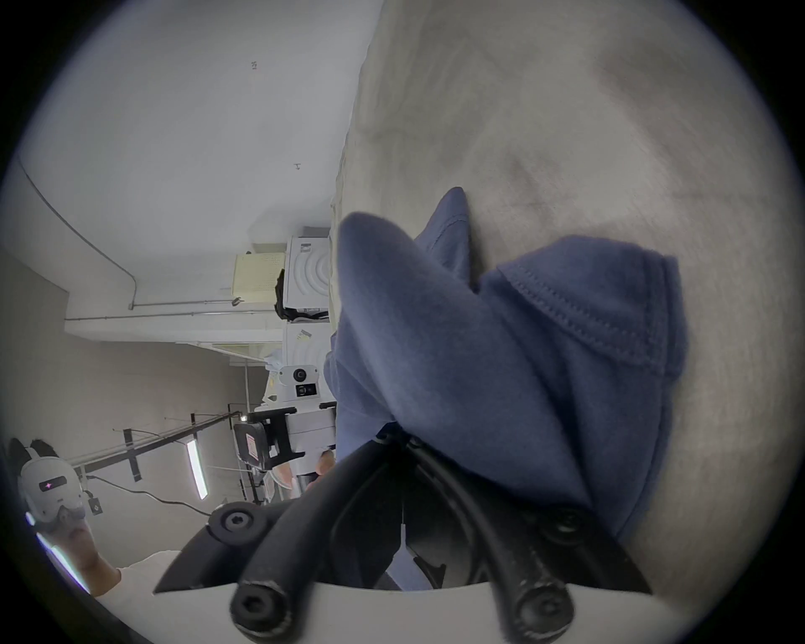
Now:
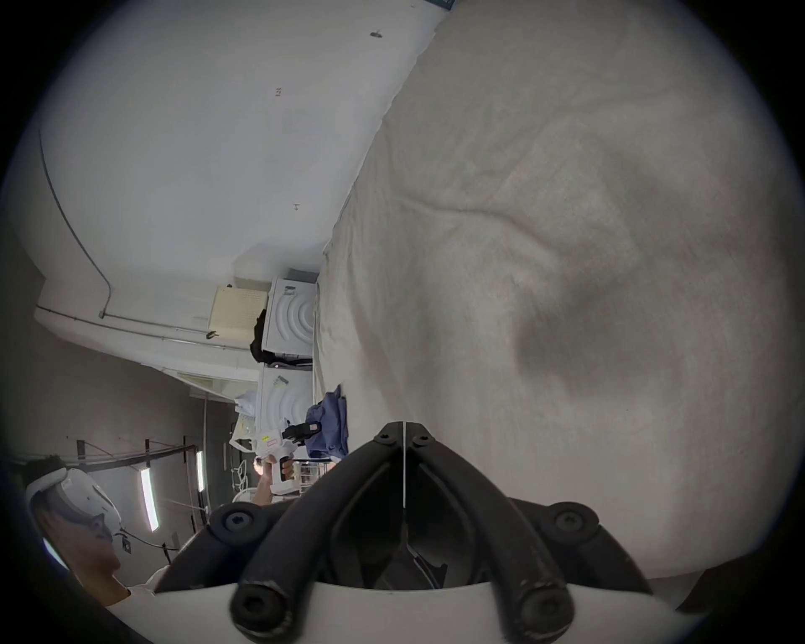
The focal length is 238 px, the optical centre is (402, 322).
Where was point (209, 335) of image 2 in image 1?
[234, 302]
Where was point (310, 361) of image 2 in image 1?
[328, 314]
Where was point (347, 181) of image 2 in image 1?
[342, 133]
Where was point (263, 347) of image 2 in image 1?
[285, 305]
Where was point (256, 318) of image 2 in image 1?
[277, 278]
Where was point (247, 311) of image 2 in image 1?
[269, 273]
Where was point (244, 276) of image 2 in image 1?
[261, 242]
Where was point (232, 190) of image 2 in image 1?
[232, 164]
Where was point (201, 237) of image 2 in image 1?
[212, 214]
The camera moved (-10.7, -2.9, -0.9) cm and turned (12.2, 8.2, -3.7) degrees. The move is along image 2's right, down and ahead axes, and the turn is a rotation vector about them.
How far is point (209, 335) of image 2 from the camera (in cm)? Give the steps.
Match in image 1: (234, 302)
Lens distortion: too large to triangulate
Depth by eye ≈ 151.7 cm
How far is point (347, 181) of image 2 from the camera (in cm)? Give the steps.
Match in image 1: (342, 133)
Lens distortion: too large to triangulate
Depth by eye ≈ 106.4 cm
